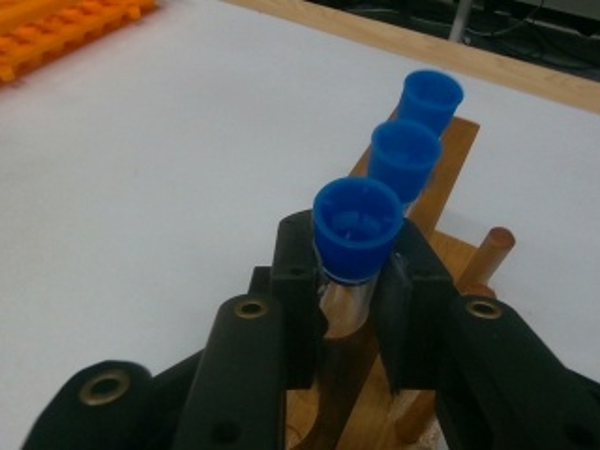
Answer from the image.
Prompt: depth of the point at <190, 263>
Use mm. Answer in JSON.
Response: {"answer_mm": 222}

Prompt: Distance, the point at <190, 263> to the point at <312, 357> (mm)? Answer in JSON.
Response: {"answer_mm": 154}

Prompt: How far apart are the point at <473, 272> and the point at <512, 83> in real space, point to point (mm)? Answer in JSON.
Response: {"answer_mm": 304}

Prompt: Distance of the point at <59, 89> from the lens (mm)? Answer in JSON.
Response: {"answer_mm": 327}

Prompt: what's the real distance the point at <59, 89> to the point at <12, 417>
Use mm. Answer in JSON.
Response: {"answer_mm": 256}

